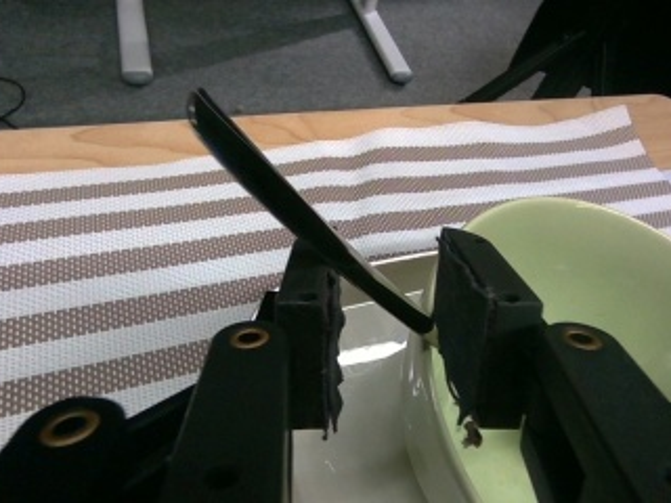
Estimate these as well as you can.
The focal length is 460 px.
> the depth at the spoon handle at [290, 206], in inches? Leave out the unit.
2.8
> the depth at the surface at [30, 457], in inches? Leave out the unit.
2.0
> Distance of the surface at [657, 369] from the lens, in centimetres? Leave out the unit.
15.9
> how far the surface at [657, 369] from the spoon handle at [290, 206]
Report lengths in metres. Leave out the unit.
0.159
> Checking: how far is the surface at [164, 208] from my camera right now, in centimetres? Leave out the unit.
19.9
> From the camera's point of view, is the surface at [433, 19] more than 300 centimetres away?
no
